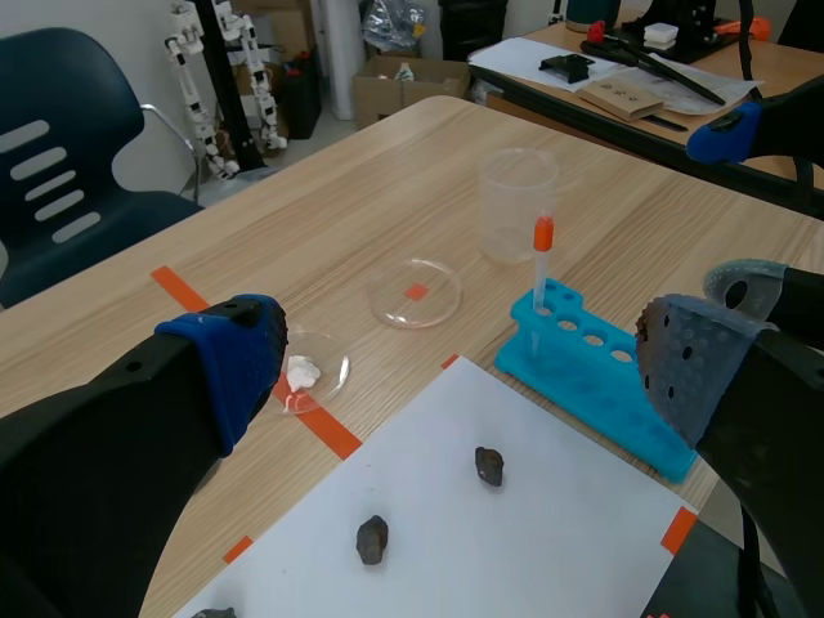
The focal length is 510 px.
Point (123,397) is 11.3 inches above the table.
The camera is 13.6 inches above the table.
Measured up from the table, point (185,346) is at 11.1 inches.
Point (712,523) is 0.0 inches above the table.
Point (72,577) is 10.9 inches above the table.
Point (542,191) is 3.4 inches above the table.
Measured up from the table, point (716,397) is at 10.5 inches.
